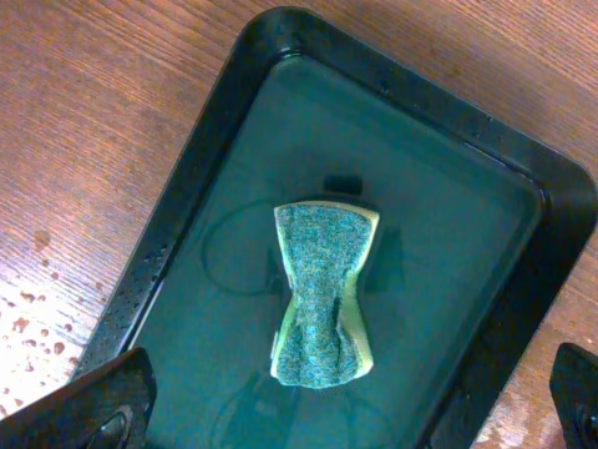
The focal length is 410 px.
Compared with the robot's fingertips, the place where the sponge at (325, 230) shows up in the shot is higher.
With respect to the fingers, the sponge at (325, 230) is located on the left.
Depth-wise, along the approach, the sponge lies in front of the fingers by 11cm.
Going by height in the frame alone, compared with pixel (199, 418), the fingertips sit higher.
